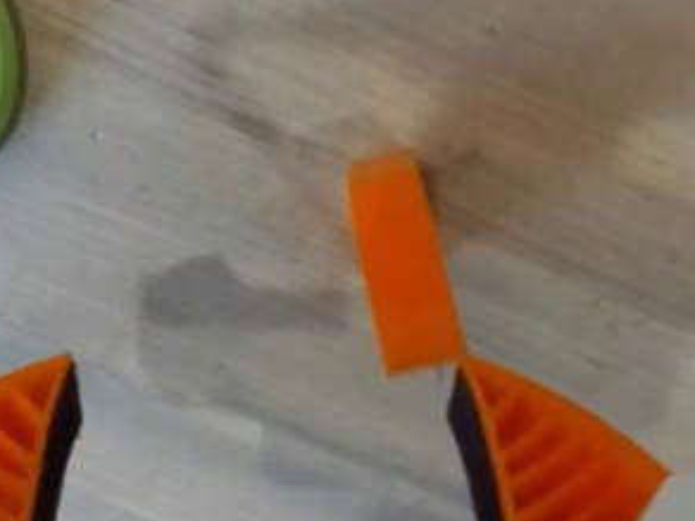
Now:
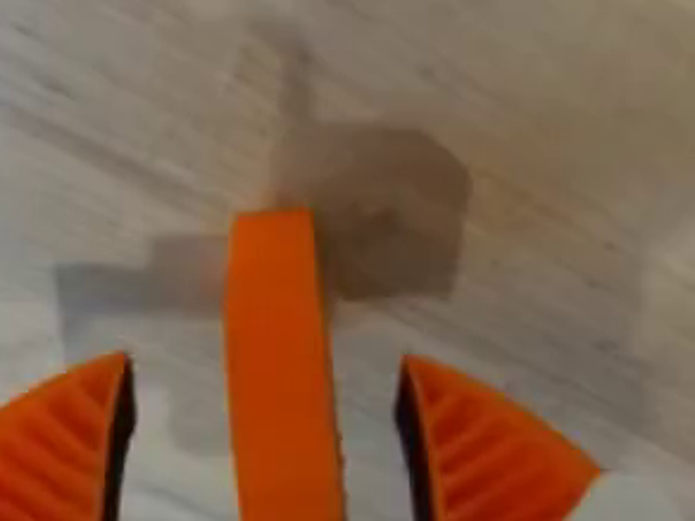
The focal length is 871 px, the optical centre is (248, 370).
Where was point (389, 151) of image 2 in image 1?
[469, 98]
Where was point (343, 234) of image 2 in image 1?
[439, 172]
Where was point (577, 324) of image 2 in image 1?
[644, 238]
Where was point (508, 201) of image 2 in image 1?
[569, 131]
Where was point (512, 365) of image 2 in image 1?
[594, 280]
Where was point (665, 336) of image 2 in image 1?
out of view
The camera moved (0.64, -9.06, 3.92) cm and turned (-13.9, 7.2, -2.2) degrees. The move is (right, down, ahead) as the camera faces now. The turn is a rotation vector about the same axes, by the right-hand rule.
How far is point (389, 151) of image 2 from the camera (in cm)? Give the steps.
Same point in image 1: (469, 98)
Lens distortion: small
With the camera's turn undone = (469, 98) rotated by (13.9, -7.2, 2.2) degrees = (389, -140)
Disparity in y = -140 − 151 = -291 px
Pixels from centre = -140 − 370 = -510 px
Depth = (focal length × move down − pixels from centre × move ahead) ÷ disparity = (871 × (-9.06) − (-510) × 3.92) ÷ (-291) = (-7891.26 − (-1999.2)) ÷ (-291) = -5892.06 ÷ (-291) = 20.2 cm
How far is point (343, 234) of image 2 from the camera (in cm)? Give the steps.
Same point in image 1: (439, 172)
Lens distortion: small
With the camera's turn undone = (439, 172) rotated by (13.9, -7.2, 2.2) degrees = (350, -55)
Disparity in y = -55 − 234 = -289 px
Pixels from centre = -55 − 370 = -425 px
Depth = (focal length × move down − pixels from centre × move ahead) ÷ disparity = (871 × (-9.06) − (-425) × 3.92) ÷ (-289) = (-7891.26 − (-1666)) ÷ (-289) = -6225.26 ÷ (-289) = 21.5 cm
